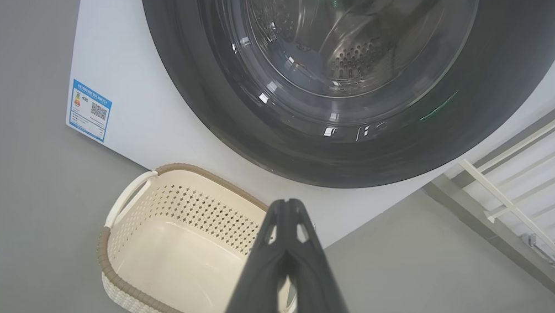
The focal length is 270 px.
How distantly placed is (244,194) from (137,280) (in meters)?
0.211

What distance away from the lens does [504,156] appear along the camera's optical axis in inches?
49.01

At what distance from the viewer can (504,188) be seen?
1.348m

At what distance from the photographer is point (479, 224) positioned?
4.394 feet

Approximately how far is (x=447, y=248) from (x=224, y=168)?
103.2 cm

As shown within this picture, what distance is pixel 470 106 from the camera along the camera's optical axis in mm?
308

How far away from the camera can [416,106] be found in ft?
1.095

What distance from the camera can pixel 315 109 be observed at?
389mm

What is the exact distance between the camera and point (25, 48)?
557 mm

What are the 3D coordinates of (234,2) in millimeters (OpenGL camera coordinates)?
(-53, 190, -333)

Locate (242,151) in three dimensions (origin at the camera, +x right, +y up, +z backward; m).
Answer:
(-0.051, 0.006, -0.404)

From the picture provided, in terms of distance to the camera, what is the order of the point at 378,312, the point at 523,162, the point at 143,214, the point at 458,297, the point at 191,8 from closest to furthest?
1. the point at 191,8
2. the point at 143,214
3. the point at 378,312
4. the point at 458,297
5. the point at 523,162

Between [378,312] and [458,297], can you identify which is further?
[458,297]

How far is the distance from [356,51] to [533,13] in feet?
0.617

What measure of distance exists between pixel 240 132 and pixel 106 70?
8.72 inches

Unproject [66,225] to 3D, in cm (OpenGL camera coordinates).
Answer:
(-32.0, -10.5, -41.4)

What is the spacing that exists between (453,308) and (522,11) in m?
0.916

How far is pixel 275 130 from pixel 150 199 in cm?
23.5

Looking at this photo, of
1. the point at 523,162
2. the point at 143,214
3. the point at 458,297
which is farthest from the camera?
the point at 523,162

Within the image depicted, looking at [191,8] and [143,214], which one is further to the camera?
[143,214]

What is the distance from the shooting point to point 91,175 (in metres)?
0.482

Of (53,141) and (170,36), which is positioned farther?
(53,141)

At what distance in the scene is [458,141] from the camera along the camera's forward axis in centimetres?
33.1
